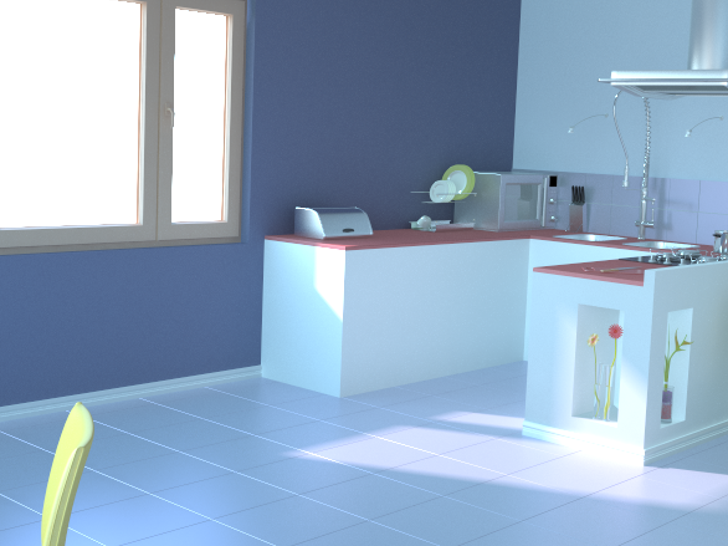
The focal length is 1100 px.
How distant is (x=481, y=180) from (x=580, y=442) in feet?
7.82

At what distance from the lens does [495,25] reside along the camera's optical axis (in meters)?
6.98

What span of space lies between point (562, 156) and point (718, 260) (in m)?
1.96

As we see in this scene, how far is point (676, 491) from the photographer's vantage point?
4.15 m

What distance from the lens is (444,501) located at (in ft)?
13.0

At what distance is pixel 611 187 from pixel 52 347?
3.51 metres

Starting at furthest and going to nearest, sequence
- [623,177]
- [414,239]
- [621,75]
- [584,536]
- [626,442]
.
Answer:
1. [623,177]
2. [414,239]
3. [621,75]
4. [626,442]
5. [584,536]

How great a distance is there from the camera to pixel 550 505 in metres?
3.95

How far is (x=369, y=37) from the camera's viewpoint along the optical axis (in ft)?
20.3

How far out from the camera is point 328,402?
5.37 meters

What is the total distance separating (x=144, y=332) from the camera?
17.5 feet

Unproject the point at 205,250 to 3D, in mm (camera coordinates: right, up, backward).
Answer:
(-787, 112, -5533)

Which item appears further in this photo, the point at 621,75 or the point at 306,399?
the point at 306,399

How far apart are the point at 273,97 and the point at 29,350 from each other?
70.8 inches

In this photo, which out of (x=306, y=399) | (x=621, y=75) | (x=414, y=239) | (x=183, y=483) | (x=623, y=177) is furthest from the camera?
(x=623, y=177)

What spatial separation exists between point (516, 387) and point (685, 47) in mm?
2261

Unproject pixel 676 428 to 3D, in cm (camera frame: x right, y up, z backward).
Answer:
(134, -66, -467)

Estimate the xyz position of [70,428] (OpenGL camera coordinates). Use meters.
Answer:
(-0.61, -0.32, -2.32)

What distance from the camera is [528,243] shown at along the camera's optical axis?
255 inches

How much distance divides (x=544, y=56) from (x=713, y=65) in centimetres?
205

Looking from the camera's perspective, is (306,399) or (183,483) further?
(306,399)

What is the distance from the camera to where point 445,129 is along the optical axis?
6741mm

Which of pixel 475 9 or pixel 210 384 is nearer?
pixel 210 384
